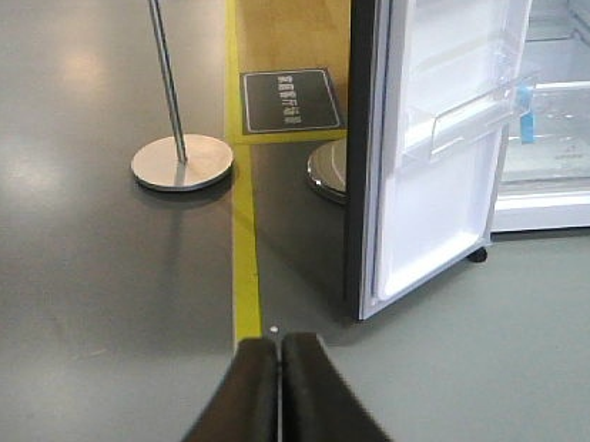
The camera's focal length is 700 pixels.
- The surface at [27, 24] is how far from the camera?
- 2.74 m
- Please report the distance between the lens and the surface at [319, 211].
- 1.88 m
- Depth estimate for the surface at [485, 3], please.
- 1.10 m
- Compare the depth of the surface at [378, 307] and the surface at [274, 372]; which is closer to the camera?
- the surface at [274, 372]
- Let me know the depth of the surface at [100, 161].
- 2.09 m
